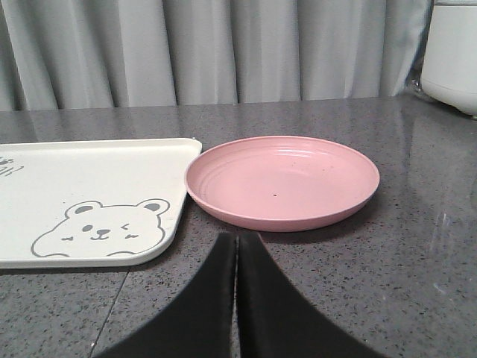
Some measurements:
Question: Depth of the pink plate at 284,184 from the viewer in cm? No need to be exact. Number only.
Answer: 40

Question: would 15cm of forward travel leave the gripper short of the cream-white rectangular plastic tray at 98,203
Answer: Yes.

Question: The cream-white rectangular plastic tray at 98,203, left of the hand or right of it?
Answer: left

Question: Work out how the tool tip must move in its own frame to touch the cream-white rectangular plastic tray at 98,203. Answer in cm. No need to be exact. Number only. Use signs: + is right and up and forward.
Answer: -14, -10, 25

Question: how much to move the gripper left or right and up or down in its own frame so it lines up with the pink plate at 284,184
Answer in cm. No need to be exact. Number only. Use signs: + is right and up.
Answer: 5, -9

